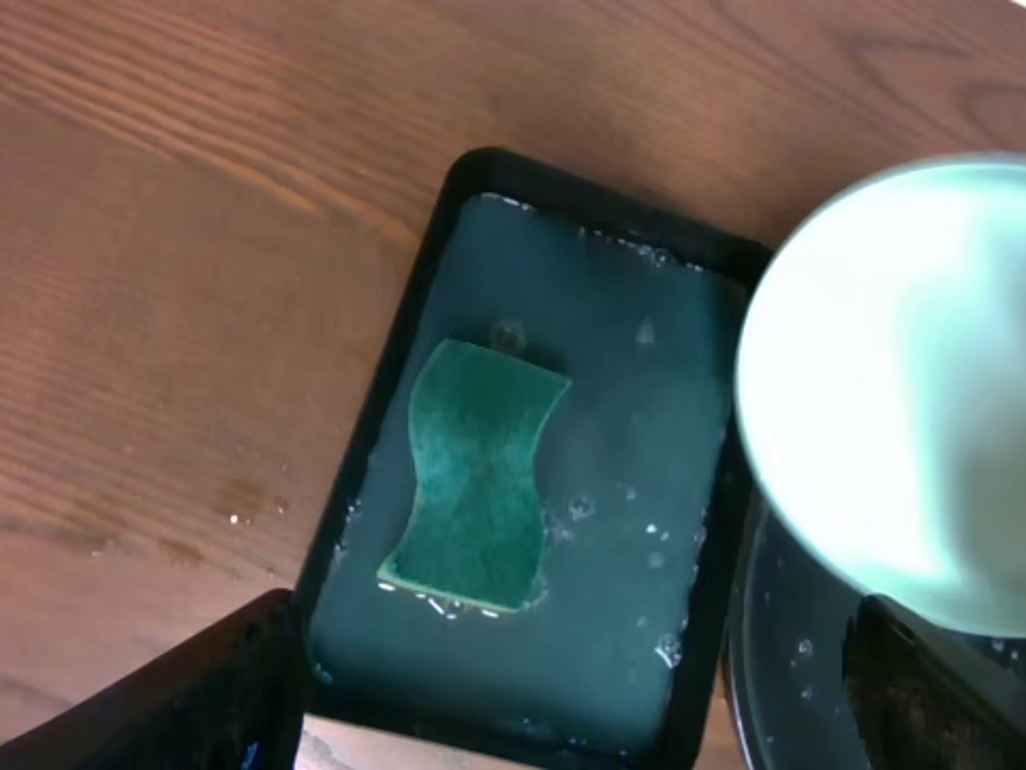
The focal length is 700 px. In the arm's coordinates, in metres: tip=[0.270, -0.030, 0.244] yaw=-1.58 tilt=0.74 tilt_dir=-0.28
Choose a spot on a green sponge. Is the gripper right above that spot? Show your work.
Green sponge: pixel (477, 475)
Spot straight below the gripper: (456, 583)
Gap right in the picture ≈ 0.008 m
Gap up in the picture ≈ 0.047 m
Picture right, in the arm's axes = (cos(yaw), sin(yaw)) = (cos(-1.58), sin(-1.58)) = (-0.009, -1.000)
Picture up, in the arm's axes = (-sin(yaw), cos(yaw)) = (1.000, -0.009)
Move = gap right * picture right + gap up * picture up = 0.008 * (-0.009, -1.000) + 0.047 * (1.000, -0.009) = (0.047, -0.008) m
Goal = tip + move = (0.270, -0.030) + (0.047, -0.008) = (0.317, -0.038) m
Length of the move = sqrt(0.047^2 + (-0.008)^2) = 0.048 m
Lined up (within 0.02 m)? 0.048 >= 0.02, so no
